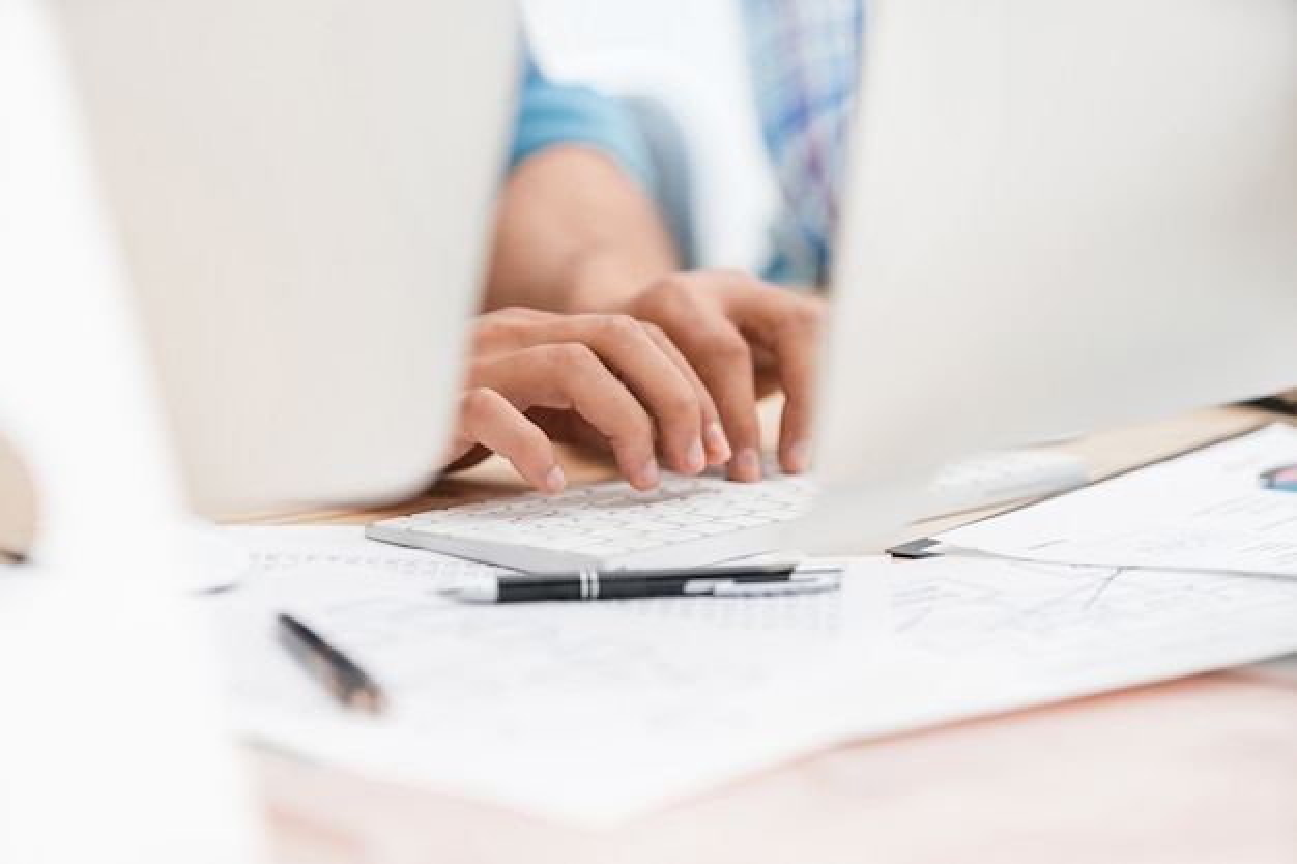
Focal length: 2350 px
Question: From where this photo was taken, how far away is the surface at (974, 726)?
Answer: 71.4 centimetres

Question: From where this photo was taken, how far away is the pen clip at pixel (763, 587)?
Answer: 80.9 centimetres

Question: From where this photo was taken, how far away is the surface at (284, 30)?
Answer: 69.1 centimetres

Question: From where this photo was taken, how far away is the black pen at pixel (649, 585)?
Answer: 80.3 centimetres

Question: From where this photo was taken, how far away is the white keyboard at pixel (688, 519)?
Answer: 91.5 centimetres

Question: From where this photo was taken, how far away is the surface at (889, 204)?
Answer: 71.3 centimetres

